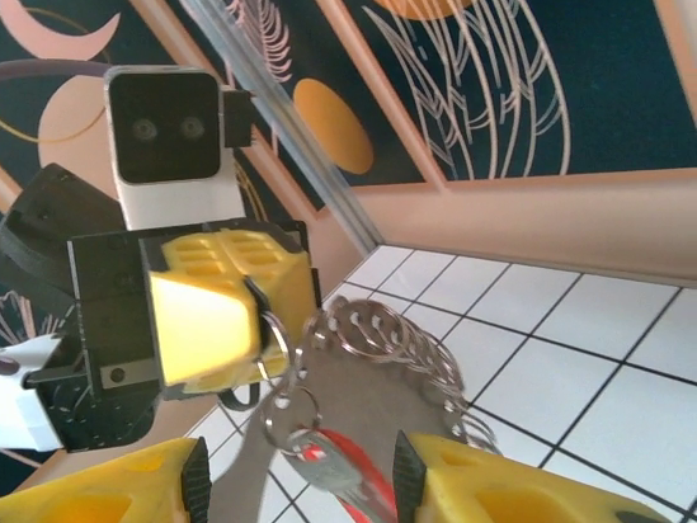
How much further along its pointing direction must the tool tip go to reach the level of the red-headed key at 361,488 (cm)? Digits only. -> 1.8
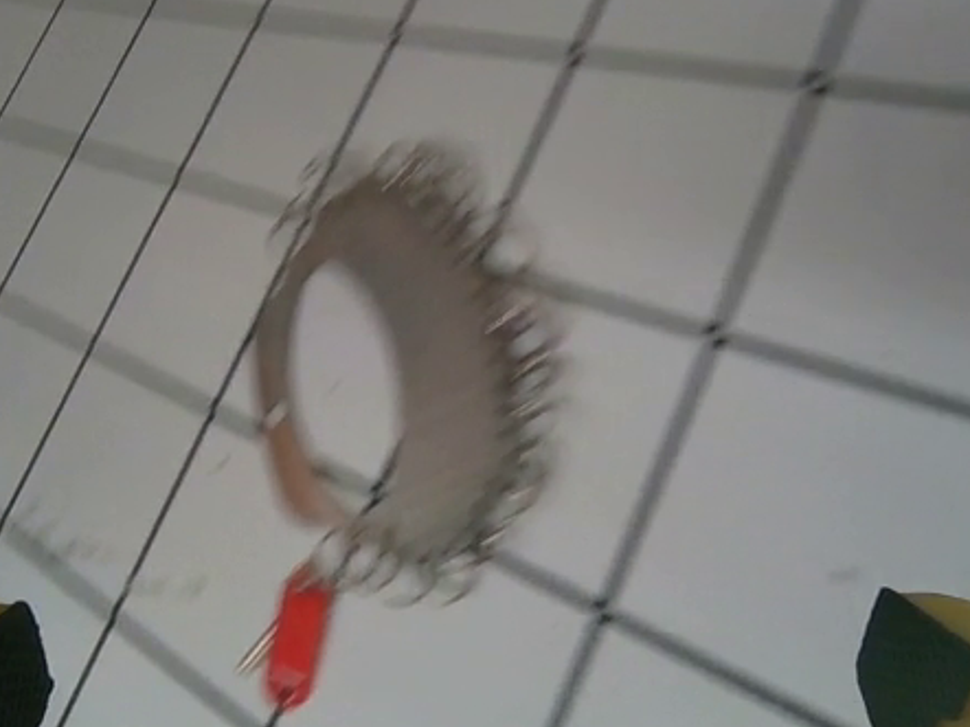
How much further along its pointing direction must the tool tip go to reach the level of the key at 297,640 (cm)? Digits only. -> 17.6
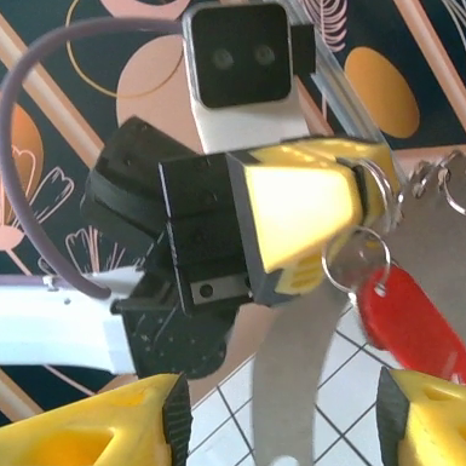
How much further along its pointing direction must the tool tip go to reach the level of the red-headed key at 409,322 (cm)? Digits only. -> 3.7
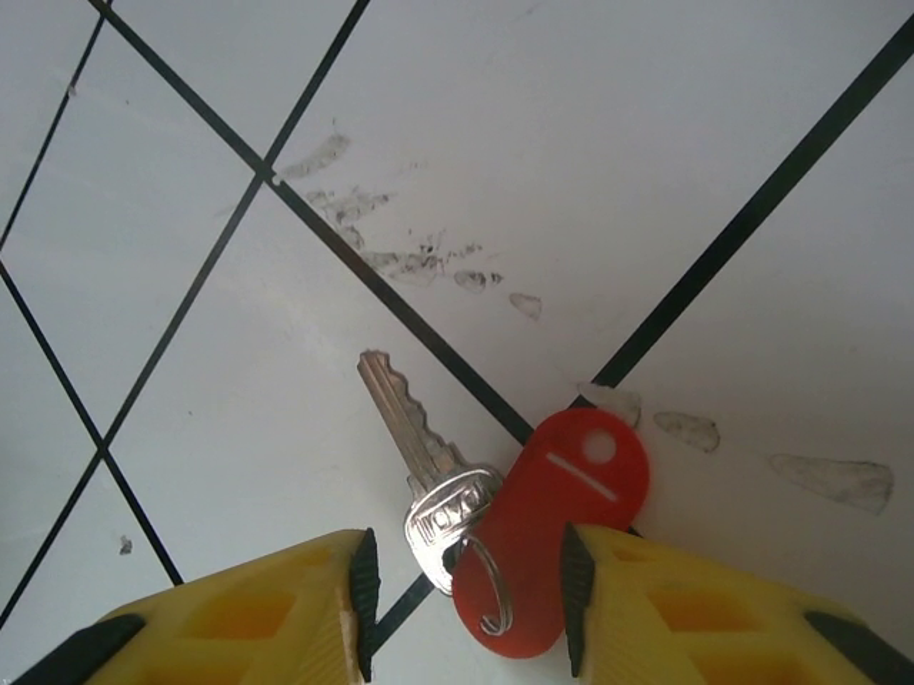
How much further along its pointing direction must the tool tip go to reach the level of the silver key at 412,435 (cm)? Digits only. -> 2.9
